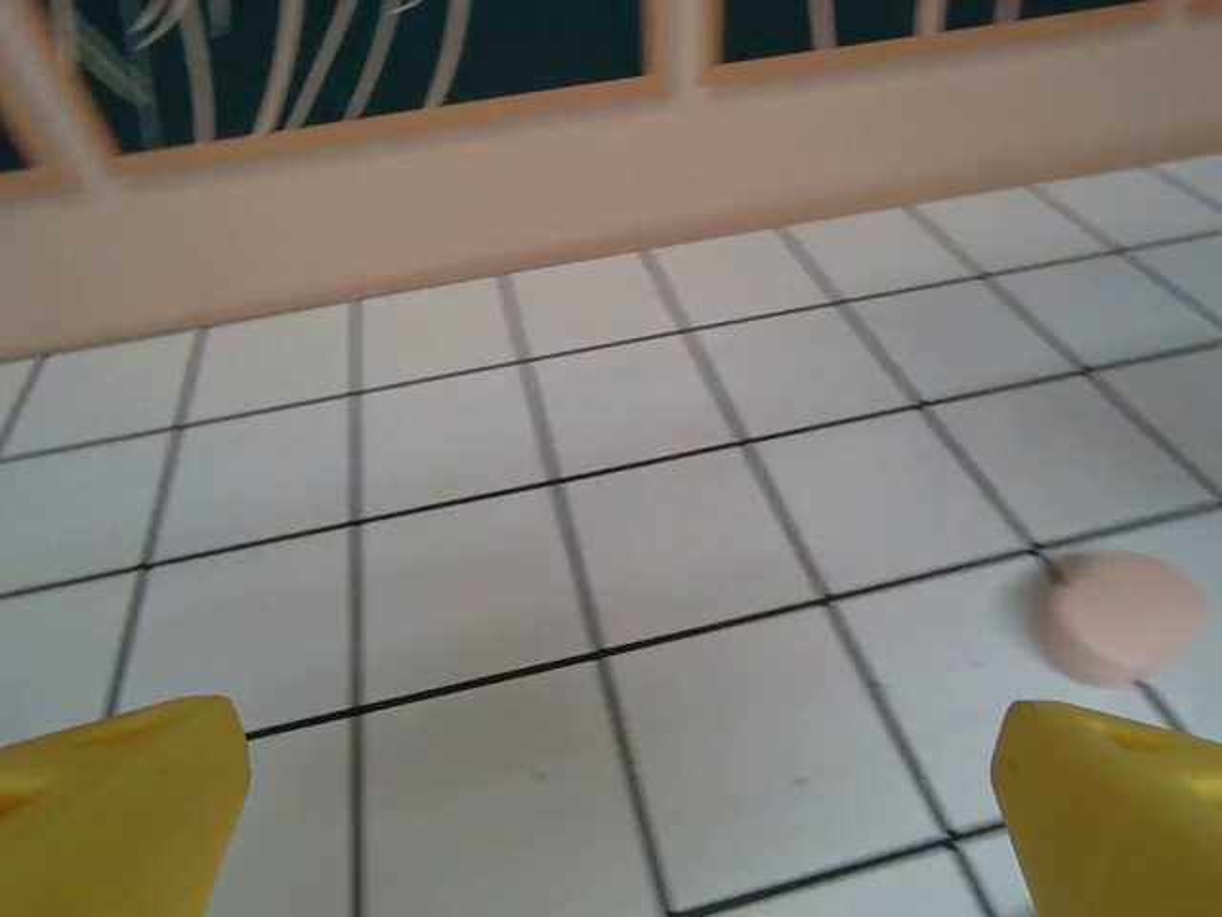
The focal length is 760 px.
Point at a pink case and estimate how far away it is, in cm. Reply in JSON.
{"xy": [1123, 612], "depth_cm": 28.3}
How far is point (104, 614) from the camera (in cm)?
33.9
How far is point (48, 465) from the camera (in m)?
0.409
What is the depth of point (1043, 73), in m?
0.521
